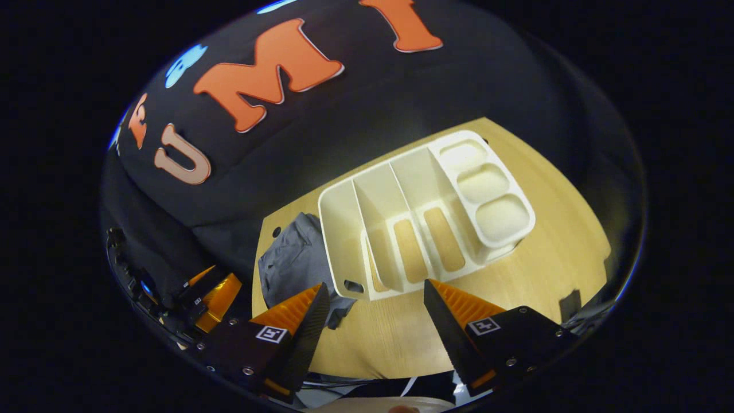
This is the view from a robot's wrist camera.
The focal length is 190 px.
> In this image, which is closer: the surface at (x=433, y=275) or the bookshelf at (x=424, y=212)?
the surface at (x=433, y=275)
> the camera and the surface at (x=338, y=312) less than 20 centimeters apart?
no
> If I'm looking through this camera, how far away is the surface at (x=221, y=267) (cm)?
87.0 centimeters
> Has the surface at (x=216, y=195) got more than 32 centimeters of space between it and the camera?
yes
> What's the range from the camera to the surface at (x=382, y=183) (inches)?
14.5 inches
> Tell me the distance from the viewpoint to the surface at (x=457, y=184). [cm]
25.2 centimeters
